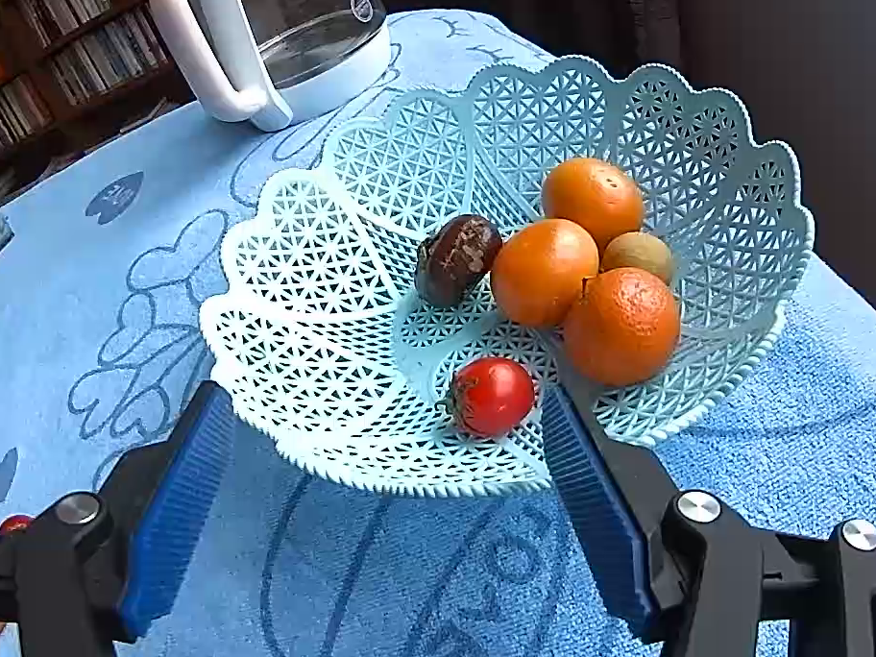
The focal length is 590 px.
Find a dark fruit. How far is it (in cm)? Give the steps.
Position in the image: (457, 257)
Edges: (420, 295), (489, 221)
Size in the image = sqrt((489 - 420)^2 + (295 - 221)^2) = 101 px
Physical size: about 3.9 cm
Distance = focal length * physical size / size in the image = 590 * 3.9 / 101 = 22.8 cm
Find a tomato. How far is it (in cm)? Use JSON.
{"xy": [493, 397], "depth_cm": 17.4}
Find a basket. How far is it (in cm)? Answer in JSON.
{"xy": [313, 286], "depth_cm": 25.1}
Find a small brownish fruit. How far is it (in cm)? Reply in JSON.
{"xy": [640, 255], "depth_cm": 19.3}
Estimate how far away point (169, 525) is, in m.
0.08
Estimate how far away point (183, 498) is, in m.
0.09
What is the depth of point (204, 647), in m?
0.16
